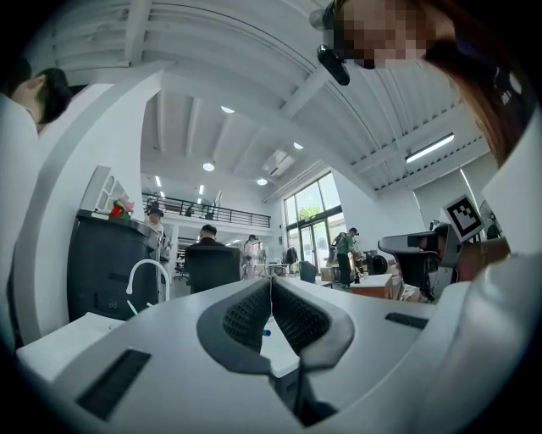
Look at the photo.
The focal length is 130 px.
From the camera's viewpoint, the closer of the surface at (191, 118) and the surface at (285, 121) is the surface at (285, 121).
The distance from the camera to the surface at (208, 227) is 4.7 ft.
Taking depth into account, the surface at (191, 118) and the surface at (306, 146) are 16.7 ft apart.
